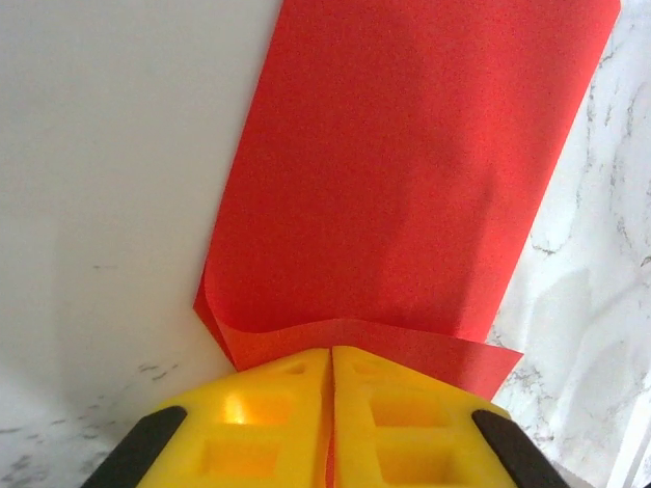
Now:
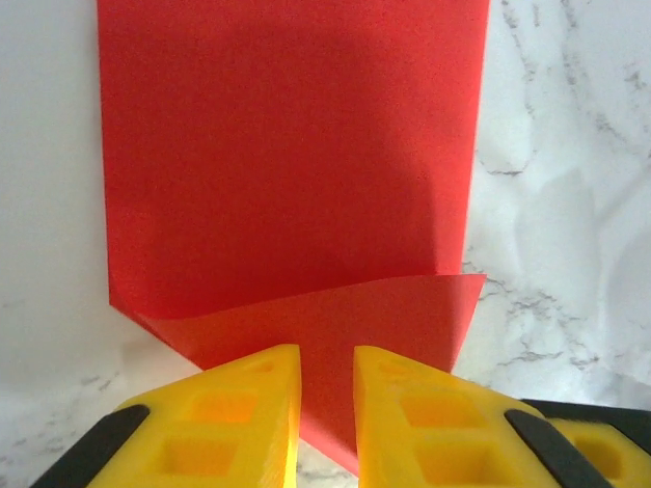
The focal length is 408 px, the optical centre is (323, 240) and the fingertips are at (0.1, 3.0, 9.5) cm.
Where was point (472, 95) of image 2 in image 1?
[543, 179]
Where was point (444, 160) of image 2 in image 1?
[502, 236]
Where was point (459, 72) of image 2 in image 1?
[538, 159]
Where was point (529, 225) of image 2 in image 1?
[543, 305]
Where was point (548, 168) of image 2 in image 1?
[573, 257]
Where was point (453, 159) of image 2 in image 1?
[508, 236]
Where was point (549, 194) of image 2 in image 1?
[566, 280]
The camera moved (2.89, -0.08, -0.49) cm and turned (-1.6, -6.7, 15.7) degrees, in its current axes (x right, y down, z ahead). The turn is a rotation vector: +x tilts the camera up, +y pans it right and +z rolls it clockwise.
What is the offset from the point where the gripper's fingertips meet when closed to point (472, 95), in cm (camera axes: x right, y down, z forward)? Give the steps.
Match in image 1: (543, 179)
Lens distortion: small
Corrected for the turn = (543, 179) rotated by (1.6, 6.7, -15.7) degrees = (581, 94)
Shift in x = 581 − 472 = 109 px
Pixels from centre = 581 − 323 = 258 px
Depth = (focal length × move right − pixels from centre × move ahead) / shift = (408 × 2.89 − 258 × (-0.49)) / 109 = (1179.12 − (-126.42)) / 109 = 1305.54 / 109 = 12.0 cm
Right of the camera = (x − centre x) × depth / focal length = (472 − 323) × 12.0 / 408 = 4.4 cm
Down from the camera = (y − centre y) × depth / focal length = (95 − 240) × 12.0 / 408 = -4.3 cm
From the fingertips = (right, down, depth) − fingertips = (4.4, -4.3, 12.0) − (0.1, 3.0, 9.5) = (4.3, -7.3, 2.5) cm
Between the fingers? no
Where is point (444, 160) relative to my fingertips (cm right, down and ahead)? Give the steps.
Match in image 1: (502, 236)
Lens distortion: small
Corrected for the turn = (502, 236) rotated by (1.6, 6.7, -15.7) degrees = (552, 166)
Shift in x = 552 − 444 = 108 px
Pixels from centre = 552 − 323 = 229 px
Depth = (focal length × move right − pixels from centre × move ahead) / shift = (408 × 2.89 − 229 × (-0.49)) / 108 = (1179.12 − (-112.21)) / 108 = 1291.33 / 108 = 12.0 cm
Right of the camera = (x − centre x) × depth / focal length = (444 − 323) × 12.0 / 408 = 3.6 cm
Down from the camera = (y − centre y) × depth / focal length = (160 − 240) × 12.0 / 408 = -2.4 cm
From the fingertips = (right, down, depth) − fingertips = (3.6, -2.4, 12.0) − (0.1, 3.0, 9.5) = (3.5, -5.4, 2.5) cm
Between the fingers? no
